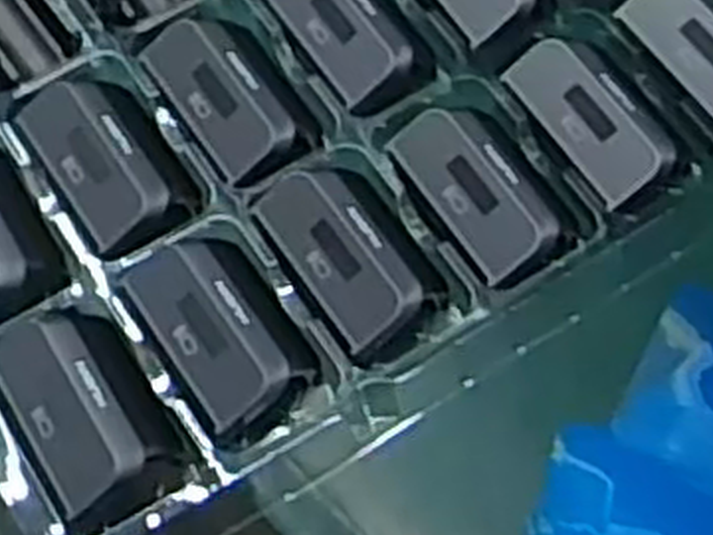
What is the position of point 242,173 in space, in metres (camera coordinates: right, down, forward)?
(-0.045, -0.037, 0.504)

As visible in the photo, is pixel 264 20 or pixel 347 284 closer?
pixel 347 284

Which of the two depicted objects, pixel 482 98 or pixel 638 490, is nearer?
pixel 638 490

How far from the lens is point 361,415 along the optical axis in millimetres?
471

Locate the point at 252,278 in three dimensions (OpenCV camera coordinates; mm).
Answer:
(-40, 4, 497)

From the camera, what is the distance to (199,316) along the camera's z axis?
470mm

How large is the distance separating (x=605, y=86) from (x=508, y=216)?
0.071 meters

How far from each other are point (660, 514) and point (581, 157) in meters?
0.141

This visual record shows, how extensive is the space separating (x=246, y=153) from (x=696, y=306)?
0.186 metres

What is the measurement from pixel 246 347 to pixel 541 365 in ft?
0.376

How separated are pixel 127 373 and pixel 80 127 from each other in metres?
0.104

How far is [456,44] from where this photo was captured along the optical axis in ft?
1.765

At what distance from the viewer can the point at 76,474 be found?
0.450 meters

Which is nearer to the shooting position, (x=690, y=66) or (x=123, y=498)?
(x=123, y=498)

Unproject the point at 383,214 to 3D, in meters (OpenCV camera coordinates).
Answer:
(0.011, -0.021, 0.508)

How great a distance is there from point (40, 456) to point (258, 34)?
8.00 inches

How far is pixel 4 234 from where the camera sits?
0.490m

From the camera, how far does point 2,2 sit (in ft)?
1.841

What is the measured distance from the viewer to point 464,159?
1.639 ft

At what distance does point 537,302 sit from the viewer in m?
0.494

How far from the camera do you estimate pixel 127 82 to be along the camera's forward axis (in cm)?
53.6
